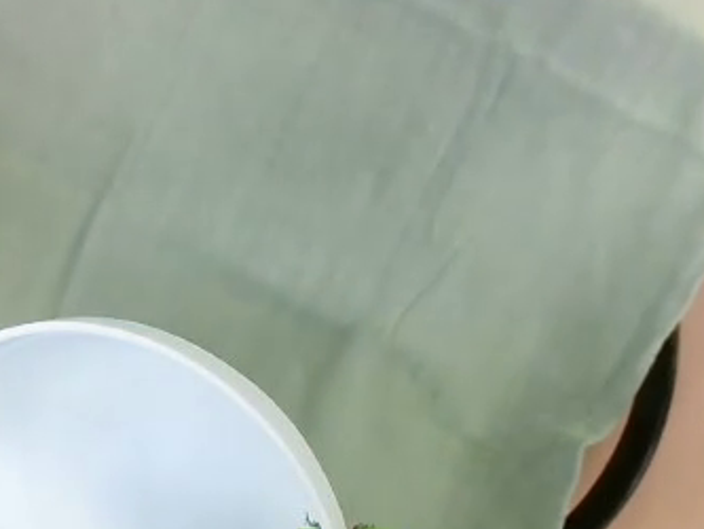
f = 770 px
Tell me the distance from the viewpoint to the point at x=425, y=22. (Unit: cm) about 25.4 cm
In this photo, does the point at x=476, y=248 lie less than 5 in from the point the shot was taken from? nope
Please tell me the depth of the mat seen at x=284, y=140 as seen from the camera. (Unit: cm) about 26.2 cm
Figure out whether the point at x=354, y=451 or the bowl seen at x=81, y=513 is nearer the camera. the bowl seen at x=81, y=513
